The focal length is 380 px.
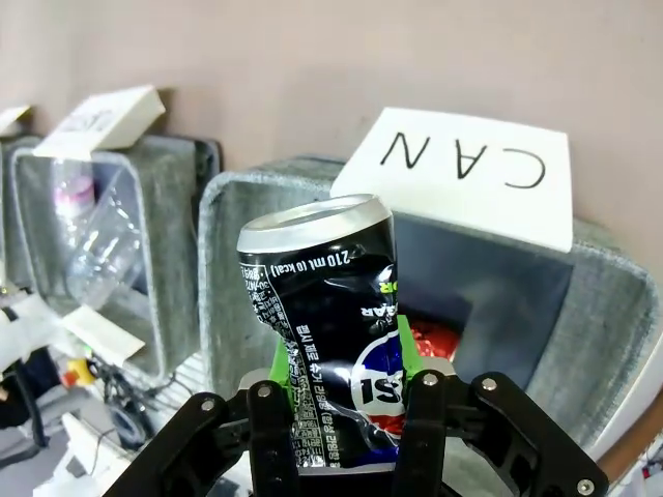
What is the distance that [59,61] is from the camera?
39.3 centimetres

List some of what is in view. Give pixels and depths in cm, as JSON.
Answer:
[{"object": "red can", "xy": [434, 340], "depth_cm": 27.3}, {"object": "CAN basket", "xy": [224, 264], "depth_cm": 26.8}, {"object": "black can", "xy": [326, 322], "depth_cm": 11.3}]

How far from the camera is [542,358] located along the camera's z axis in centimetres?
26.5

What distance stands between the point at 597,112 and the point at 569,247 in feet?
0.445

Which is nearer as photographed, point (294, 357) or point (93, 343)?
point (294, 357)

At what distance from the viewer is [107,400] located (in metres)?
0.774

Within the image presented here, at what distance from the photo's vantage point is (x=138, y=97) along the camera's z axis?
29.8 centimetres

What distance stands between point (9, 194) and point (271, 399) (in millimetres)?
536

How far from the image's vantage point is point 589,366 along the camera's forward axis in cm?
21.8

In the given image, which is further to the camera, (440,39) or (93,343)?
(93,343)

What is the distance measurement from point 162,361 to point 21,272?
1.120 feet

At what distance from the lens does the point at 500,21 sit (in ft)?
0.706

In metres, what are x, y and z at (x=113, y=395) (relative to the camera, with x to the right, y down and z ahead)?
(-0.538, 0.345, 0.779)

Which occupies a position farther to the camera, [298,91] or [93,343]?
[93,343]

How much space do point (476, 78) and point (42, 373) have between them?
8.066 feet

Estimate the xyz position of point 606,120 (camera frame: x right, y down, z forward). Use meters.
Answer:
(0.197, -0.097, 0.207)

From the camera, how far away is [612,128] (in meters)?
0.207

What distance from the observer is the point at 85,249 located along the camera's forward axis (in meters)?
0.402
